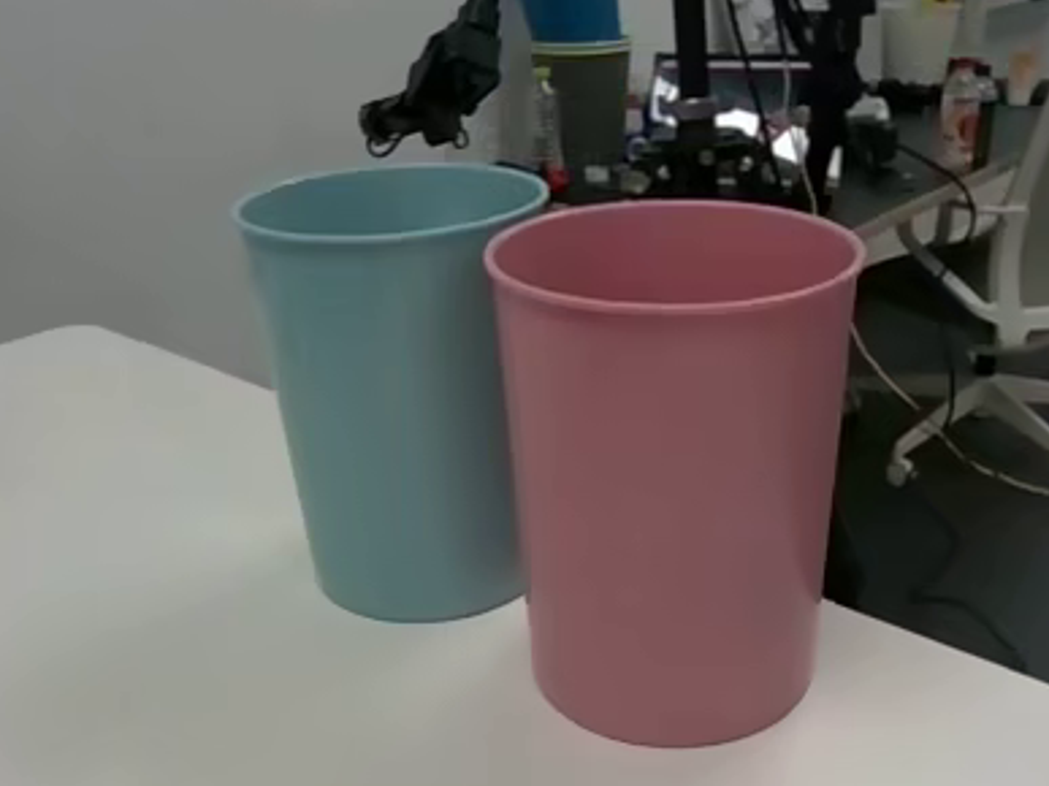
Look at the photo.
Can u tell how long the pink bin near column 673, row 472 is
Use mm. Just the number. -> 267
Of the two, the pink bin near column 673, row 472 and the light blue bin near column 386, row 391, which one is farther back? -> light blue bin
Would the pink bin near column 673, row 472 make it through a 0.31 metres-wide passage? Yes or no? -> yes
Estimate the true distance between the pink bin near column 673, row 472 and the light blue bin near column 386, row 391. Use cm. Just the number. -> 17.6
